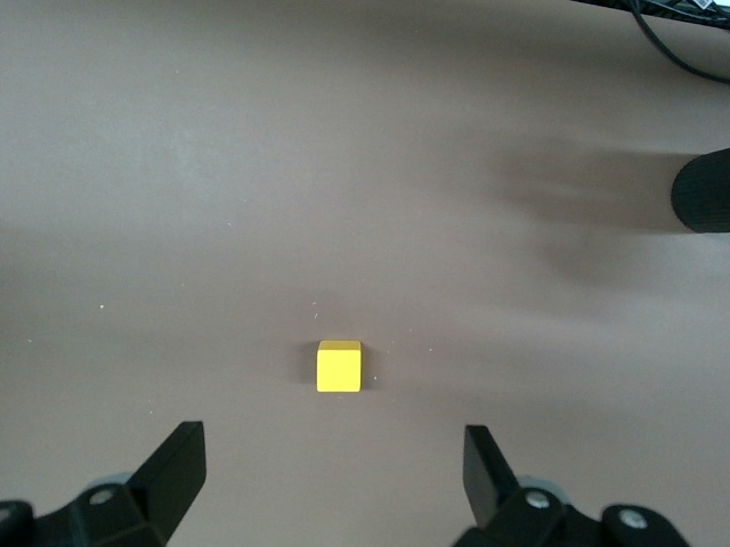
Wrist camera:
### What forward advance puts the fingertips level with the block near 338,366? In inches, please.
13.0 inches

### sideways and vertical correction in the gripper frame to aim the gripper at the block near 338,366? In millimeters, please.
left: 20 millimeters and down: 83 millimeters

